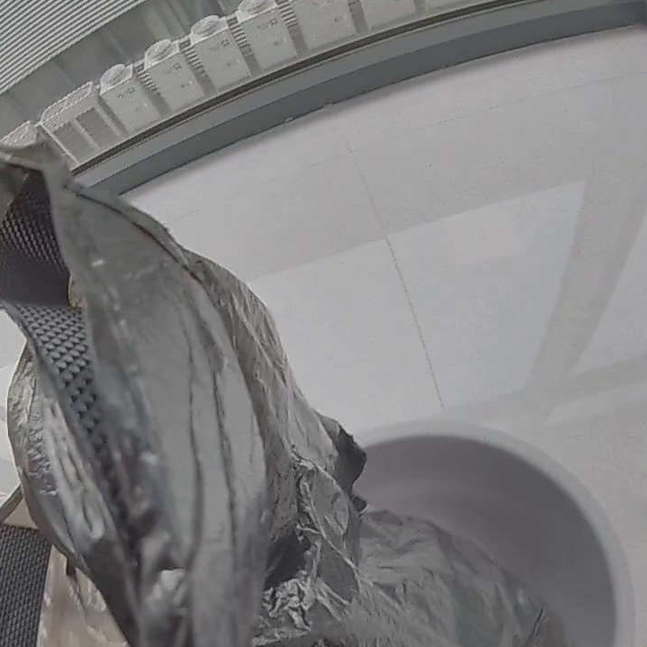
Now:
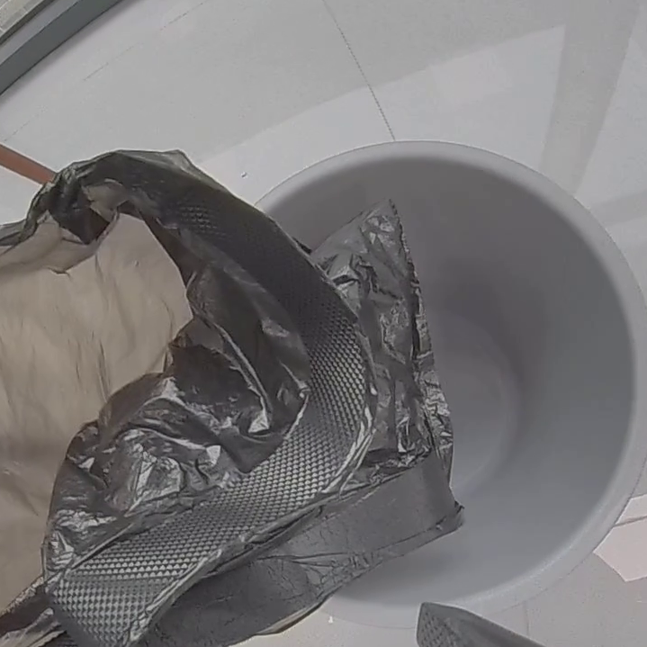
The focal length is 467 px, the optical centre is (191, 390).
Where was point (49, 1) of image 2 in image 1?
[121, 148]
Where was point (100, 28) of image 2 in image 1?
[161, 185]
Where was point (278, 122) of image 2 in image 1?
[322, 319]
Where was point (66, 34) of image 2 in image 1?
[128, 184]
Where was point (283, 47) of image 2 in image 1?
[332, 244]
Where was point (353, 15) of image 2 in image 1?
[399, 223]
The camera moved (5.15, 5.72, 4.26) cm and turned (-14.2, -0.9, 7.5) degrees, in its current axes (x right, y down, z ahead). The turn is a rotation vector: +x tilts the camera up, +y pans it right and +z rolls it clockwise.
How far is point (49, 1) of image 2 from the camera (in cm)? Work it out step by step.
In image 1: (121, 148)
Lens distortion: too large to triangulate
Estimated depth ≈ 68.7 cm
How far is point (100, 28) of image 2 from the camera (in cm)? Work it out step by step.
In image 1: (161, 185)
Lens distortion: too large to triangulate
Estimated depth ≈ 67.6 cm
